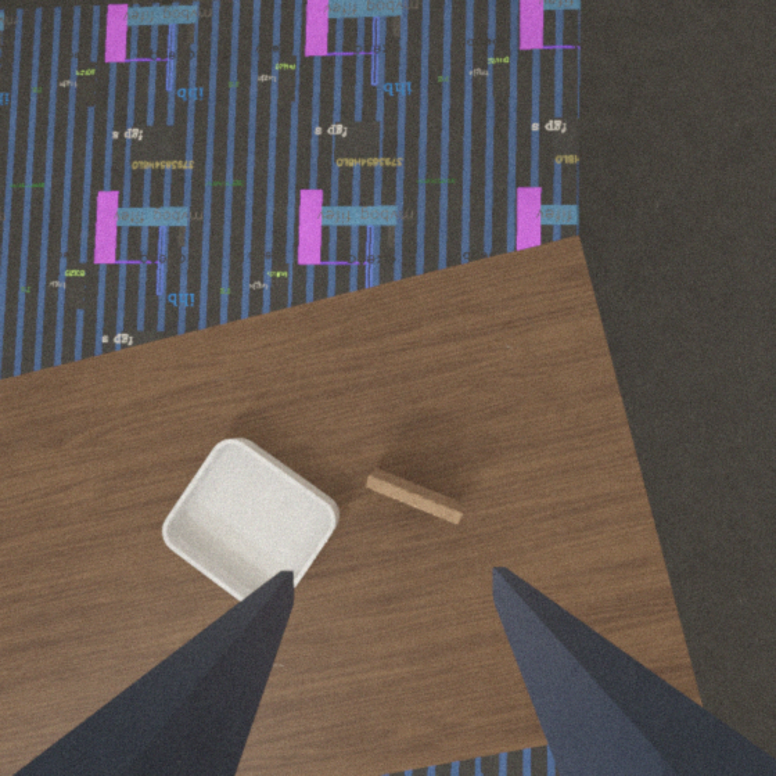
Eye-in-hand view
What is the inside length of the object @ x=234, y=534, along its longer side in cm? 9.5
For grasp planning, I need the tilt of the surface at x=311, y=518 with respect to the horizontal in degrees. 0
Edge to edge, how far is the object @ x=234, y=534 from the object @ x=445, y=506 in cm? 3.2
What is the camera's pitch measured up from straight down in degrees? 5
